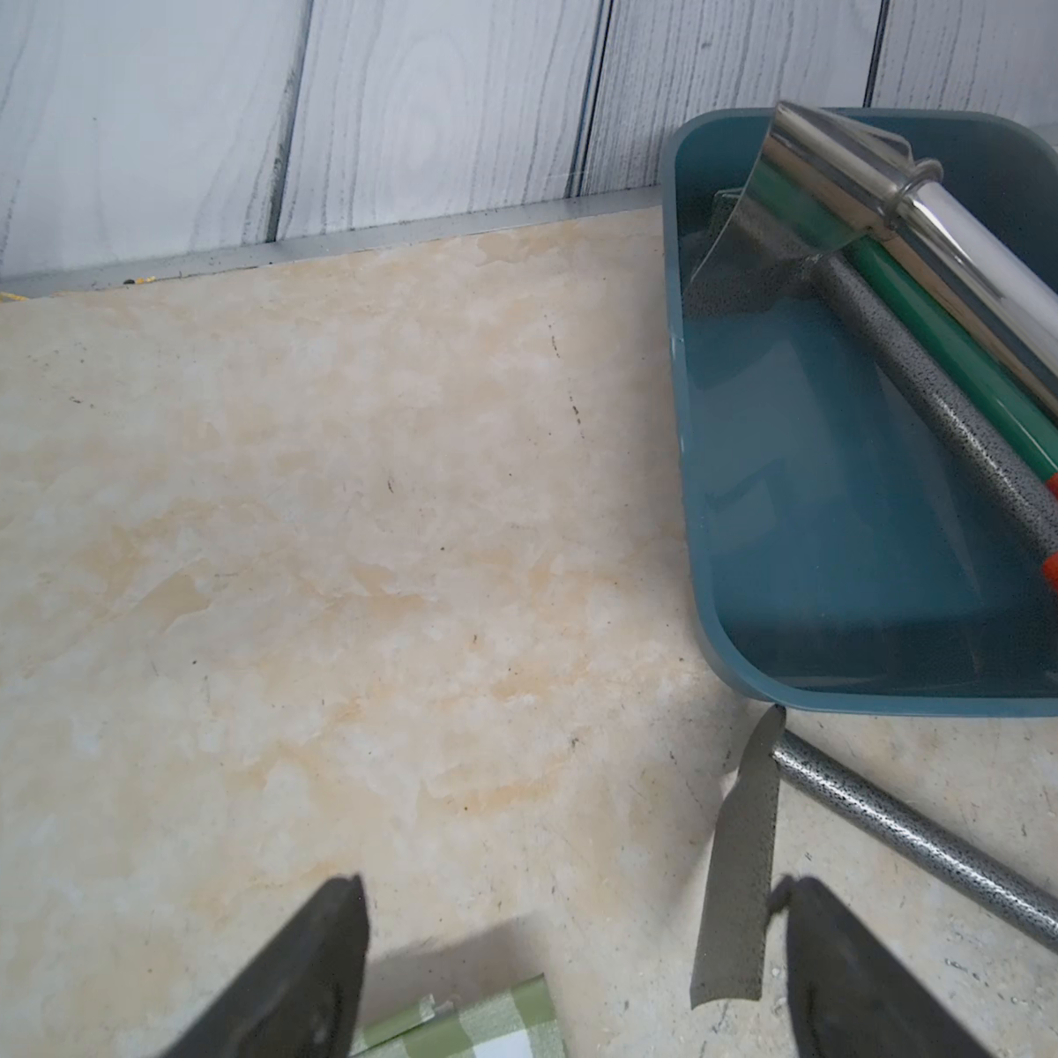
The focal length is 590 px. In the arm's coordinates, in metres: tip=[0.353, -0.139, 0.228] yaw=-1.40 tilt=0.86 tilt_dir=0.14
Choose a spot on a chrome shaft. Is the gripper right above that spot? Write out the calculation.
Chrome shaft: pixel (1008, 266)
Spot straight below the gripper: (542, 849)
Offset right in the picture ≈ 0.221 m
Offset up in the picture ≈ 0.240 m
Picture right, in the arm's axes = (cos(yaw), sin(yaw)) = (cos(-1.40), sin(-1.40)) = (0.170, -0.985)
Picture up, in the arm's axes = (-sin(yaw), cos(yaw)) = (0.985, 0.170)
Move = offset right × picture right + offset up × picture up = 0.221 × (0.170, -0.985) + 0.240 × (0.985, 0.170) = (0.274, -0.177) m
New position = tip + move = (0.353, -0.139) + (0.274, -0.177) = (0.627, -0.316) m
Length of the move = √(0.274² + (-0.177)²) = 0.326 m
Lined up (within 0.02 m)? 0.326 ≥ 0.02, so no
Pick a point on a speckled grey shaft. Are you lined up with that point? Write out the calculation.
Speckled grey shaft: pixel (972, 871)
Spot straight below the gripper: (542, 849)
Offset right in the picture ≈ 0.196 m
Offset up in the picture ≈ -0.009 m
Picture right, in the arm's axes = (cos(yaw), sin(yaw)) = (cos(-1.40), sin(-1.40)) = (0.170, -0.985)
Picture up, in the arm's axes = (-sin(yaw), cos(yaw)) = (0.985, 0.170)
Move = offset right × picture right + offset up × picture up = 0.196 × (0.170, -0.985) + (-0.009) × (0.985, 0.170) = (0.024, -0.195) m
New position = tip + move = (0.353, -0.139) + (0.024, -0.195) = (0.377, -0.334) m
Length of the move = √(0.024² + (-0.195)²) = 0.196 m
Lined up (within 0.02 m)? 0.196 ≥ 0.02, so no
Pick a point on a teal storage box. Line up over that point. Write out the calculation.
Teal storage box: pixel (787, 548)
Spot straight below the gripper: (542, 849)
Offset right in the picture ≈ 0.142 m
Offset up in the picture ≈ 0.148 m
Picture right, in the arm's axes = (cos(yaw), sin(yaw)) = (cos(-1.40), sin(-1.40)) = (0.170, -0.985)
Picture up, in the arm's axes = (-sin(yaw), cos(yaw)) = (0.985, 0.170)
Move = offset right × picture right + offset up × picture up = 0.142 × (0.170, -0.985) + 0.148 × (0.985, 0.170) = (0.170, -0.115) m
New position = tip + move = (0.353, -0.139) + (0.170, -0.115) = (0.523, -0.254) m
Length of the move = √(0.170² + (-0.115)²) = 0.205 m
Lined up to begin with (within 0.02 m)? 0.205 ≥ 0.02, so no
